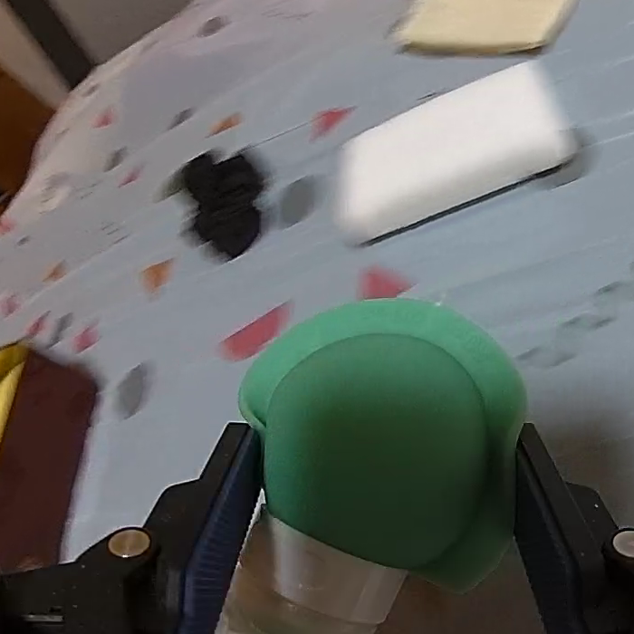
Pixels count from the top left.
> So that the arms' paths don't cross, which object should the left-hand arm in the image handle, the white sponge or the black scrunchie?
the black scrunchie
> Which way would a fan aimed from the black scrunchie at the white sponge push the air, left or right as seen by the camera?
right
